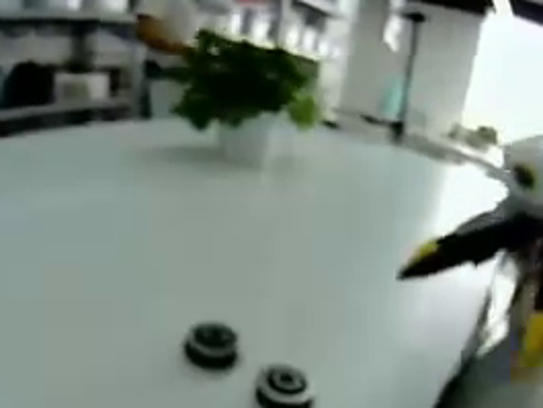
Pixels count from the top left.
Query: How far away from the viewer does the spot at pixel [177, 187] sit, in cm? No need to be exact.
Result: 75 centimeters
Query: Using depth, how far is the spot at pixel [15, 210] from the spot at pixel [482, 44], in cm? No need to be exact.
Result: 551 centimeters
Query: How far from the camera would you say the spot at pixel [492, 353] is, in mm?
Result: 352 millimeters
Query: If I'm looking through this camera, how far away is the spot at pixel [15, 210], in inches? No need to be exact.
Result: 22 inches
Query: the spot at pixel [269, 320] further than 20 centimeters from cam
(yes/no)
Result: Yes
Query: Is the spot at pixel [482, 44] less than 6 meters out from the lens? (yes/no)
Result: Yes
